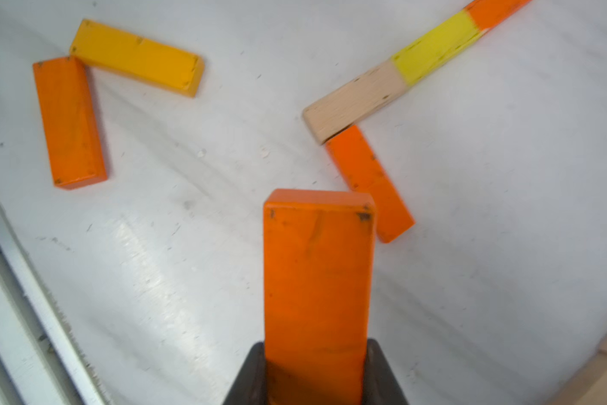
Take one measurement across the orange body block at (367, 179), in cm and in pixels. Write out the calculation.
True size ≈ 8.9 cm
Endpoints: (339, 132), (400, 235)
Size in pixels = √((400 − 339)² + (235 − 132)²) = 120 px
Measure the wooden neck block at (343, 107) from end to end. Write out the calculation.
True size ≈ 9.1 cm
Endpoints: (308, 129), (400, 73)
Size in pixels = √((400 − 308)² + (129 − 73)²) = 108 px
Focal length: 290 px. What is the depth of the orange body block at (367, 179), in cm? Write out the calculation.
Depth = focal length × true size ÷ size in pixels = 290 × 8.9 ÷ 120 = 21.5 cm
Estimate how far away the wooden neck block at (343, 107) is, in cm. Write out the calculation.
Depth = focal length × true size ÷ size in pixels = 290 × 9.1 ÷ 108 = 24.4 cm
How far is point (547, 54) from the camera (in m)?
0.285
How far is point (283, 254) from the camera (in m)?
0.077
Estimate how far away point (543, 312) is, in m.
0.246
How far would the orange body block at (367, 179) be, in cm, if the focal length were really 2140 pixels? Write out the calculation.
Depth = focal length × true size ÷ size in pixels = 2140 × 8.9 ÷ 120 = 158.7 cm
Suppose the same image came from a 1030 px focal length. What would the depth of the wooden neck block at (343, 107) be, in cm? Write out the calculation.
Depth = focal length × true size ÷ size in pixels = 1030 × 9.1 ÷ 108 = 86.8 cm
